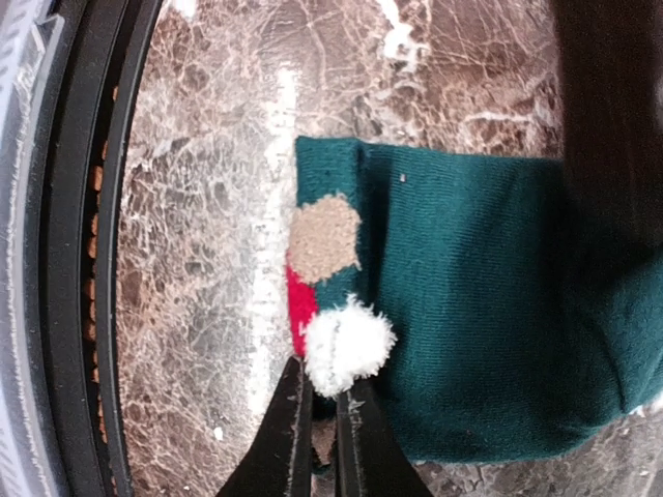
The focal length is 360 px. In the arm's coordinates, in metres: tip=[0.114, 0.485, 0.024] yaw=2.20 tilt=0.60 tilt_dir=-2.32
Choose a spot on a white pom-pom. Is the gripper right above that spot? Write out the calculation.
White pom-pom: at (350, 341)
Spot straight below the gripper: (326, 375)
Gap right in the picture ≈ 0.006 m
Gap up in the picture ≈ 0.012 m
Picture right, in the arm's axes = (cos(yaw), sin(yaw)) = (cos(2.20), sin(2.20)) = (-0.589, 0.808)
Picture up, in the arm's axes = (-sin(yaw), cos(yaw)) = (-0.808, -0.589)
Move = gap right * picture right + gap up * picture up = 0.006 * (-0.589, 0.808) + 0.012 * (-0.808, -0.589) = (-0.013, -0.002) m
New position = tip + move = (0.114, 0.485) + (-0.013, -0.002) = (0.101, 0.483) m
Length of the move = sqrt((-0.013)^2 + (-0.002)^2) = 0.013 m
Lined up (within 0.02 m)? 0.013 < 0.02, so yes
